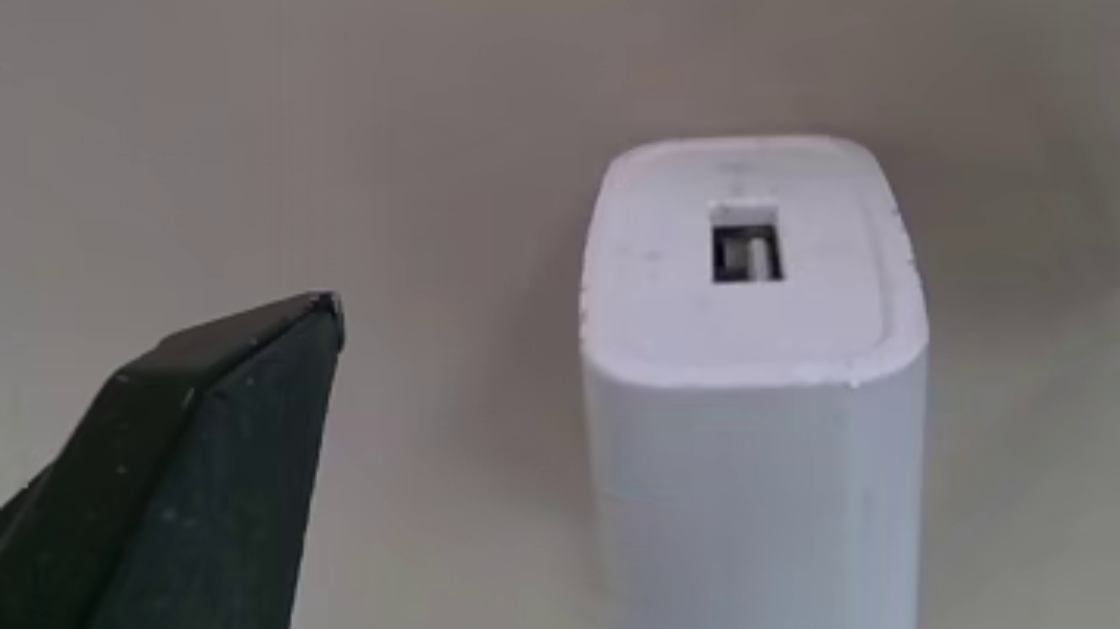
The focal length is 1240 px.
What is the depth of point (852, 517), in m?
0.091
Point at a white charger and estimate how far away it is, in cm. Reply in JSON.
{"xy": [752, 489], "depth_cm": 8.9}
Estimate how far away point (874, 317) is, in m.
0.089
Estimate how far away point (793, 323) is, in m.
0.089
